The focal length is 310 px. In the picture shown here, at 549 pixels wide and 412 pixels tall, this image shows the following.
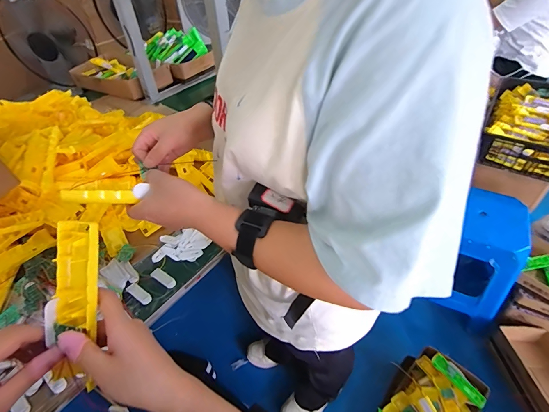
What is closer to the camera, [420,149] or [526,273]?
[420,149]

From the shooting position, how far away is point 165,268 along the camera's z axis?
66.7 cm

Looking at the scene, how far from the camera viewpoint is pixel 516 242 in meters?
1.050

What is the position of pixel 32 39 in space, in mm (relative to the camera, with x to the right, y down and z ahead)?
(-1126, -775, 1456)

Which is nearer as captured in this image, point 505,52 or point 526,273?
point 526,273

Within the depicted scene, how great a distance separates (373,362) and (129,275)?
37.86 inches

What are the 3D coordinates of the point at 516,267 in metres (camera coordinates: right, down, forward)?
(0.827, 0.209, 1.070)

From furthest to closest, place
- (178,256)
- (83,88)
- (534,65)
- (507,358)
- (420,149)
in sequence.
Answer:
(534,65) > (83,88) > (507,358) > (178,256) > (420,149)

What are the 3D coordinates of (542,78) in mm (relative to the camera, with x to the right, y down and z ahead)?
(1395, -664, 1633)

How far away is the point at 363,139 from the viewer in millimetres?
241

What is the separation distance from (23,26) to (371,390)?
7.883 feet

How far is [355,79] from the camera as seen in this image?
0.765 ft

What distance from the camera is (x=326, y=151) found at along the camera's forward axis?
268 mm

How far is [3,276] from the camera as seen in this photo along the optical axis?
55.6 cm

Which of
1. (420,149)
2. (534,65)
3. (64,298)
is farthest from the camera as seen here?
(534,65)

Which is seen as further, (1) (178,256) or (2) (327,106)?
(1) (178,256)

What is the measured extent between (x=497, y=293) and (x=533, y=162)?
506 millimetres

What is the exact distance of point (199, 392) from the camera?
290mm

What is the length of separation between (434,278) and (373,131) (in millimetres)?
146

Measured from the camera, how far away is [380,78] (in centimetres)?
22.2

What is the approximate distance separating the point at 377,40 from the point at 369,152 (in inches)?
3.06

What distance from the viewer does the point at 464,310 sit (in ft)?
4.241

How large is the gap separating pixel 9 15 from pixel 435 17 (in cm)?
220.0
